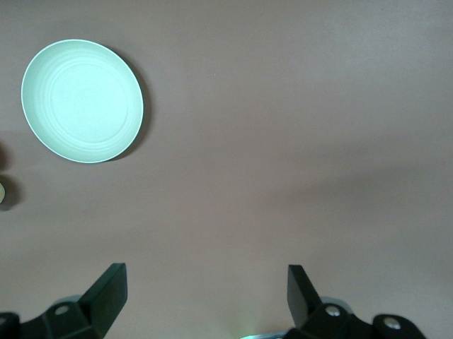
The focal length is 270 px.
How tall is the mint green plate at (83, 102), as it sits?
25 millimeters.
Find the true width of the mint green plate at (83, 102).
220 millimeters.
